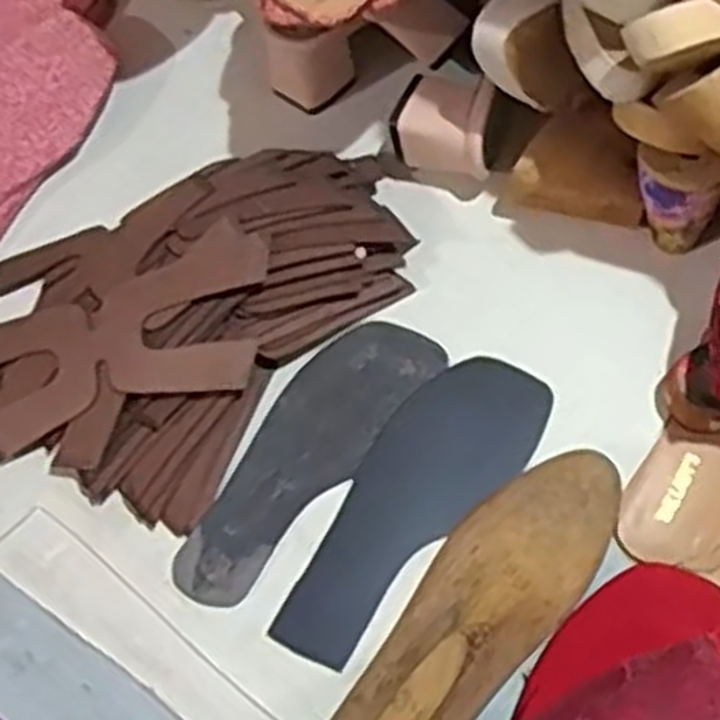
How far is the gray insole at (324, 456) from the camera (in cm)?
60.6
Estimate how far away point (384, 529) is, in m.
0.59
